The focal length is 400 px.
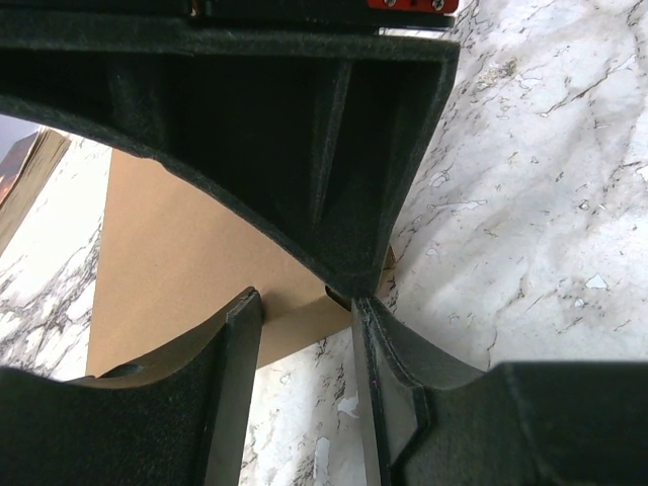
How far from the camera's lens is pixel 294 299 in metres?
0.144

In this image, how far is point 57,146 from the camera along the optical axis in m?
0.416

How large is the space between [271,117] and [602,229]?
11.2 cm

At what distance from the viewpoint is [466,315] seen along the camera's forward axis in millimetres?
139

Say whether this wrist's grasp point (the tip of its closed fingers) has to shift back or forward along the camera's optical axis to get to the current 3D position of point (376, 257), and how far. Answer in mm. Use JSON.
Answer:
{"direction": "back", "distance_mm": 30}

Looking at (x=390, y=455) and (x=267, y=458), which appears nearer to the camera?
(x=390, y=455)

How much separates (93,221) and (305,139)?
0.947ft

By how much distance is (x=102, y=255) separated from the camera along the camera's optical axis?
0.218 meters

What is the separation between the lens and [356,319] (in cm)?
12.7

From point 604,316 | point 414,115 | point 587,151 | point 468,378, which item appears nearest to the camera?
point 468,378

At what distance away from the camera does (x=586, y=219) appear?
0.132 m

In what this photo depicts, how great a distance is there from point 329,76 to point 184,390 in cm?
6.4

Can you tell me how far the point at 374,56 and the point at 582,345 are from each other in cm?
10.4

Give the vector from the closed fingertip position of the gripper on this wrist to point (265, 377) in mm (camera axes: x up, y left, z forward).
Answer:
(-37, 20, 22)

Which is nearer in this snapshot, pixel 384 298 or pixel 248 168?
pixel 248 168

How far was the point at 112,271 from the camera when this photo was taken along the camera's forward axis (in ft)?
0.674

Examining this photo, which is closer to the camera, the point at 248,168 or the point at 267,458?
the point at 248,168

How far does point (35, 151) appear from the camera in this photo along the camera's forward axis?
405mm

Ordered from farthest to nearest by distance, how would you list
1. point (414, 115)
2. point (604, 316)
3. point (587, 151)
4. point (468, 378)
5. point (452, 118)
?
point (452, 118)
point (587, 151)
point (604, 316)
point (414, 115)
point (468, 378)

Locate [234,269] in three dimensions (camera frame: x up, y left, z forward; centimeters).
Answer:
(-0.9, 3.8, 16.3)

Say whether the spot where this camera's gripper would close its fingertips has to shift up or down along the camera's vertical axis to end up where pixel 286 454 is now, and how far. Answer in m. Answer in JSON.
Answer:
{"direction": "down", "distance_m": 0.061}

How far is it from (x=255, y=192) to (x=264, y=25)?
3.9 cm

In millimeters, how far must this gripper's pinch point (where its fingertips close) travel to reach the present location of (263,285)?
18

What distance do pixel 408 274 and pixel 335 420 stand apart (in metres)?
0.062

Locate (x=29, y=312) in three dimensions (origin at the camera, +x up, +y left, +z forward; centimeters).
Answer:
(-5.0, 23.3, 30.7)

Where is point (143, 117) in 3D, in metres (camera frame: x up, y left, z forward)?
(0.024, 0.034, 0.073)

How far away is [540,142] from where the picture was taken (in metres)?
0.151
